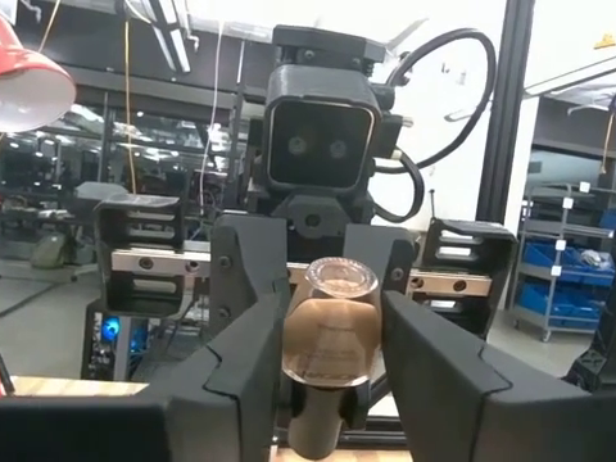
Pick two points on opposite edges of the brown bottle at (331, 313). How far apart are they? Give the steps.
Real span ≈ 3.3 cm
Edges: (331, 258), (331, 388)
Apparent span = 388 − 258 = 130 px
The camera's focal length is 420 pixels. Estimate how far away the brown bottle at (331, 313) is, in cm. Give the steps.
Distance from the camera = focal length × real span / apparent span = 420 × 3.3 / 130 = 10.7 cm
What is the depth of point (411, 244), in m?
0.17
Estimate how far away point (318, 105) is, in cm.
16.6
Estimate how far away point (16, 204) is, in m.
4.20
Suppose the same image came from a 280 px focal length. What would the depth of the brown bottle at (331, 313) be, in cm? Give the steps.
Distance from the camera = focal length × real span / apparent span = 280 × 3.3 / 130 = 7.1 cm
